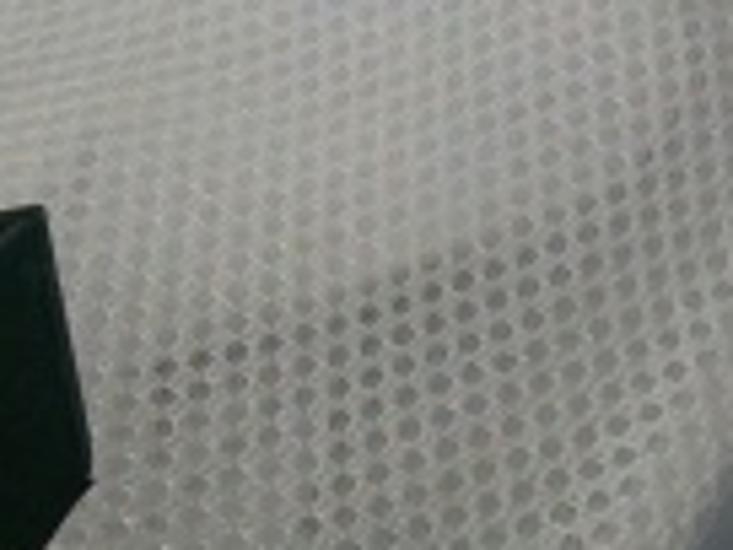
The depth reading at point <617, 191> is 0.155 m.
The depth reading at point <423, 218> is 0.159 m.
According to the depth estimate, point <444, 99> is 0.167 m from the camera.
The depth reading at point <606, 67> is 0.164 m.
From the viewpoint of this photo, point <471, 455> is 0.142 m away.
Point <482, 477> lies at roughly 0.142 m from the camera.
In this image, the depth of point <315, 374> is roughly 0.151 m.
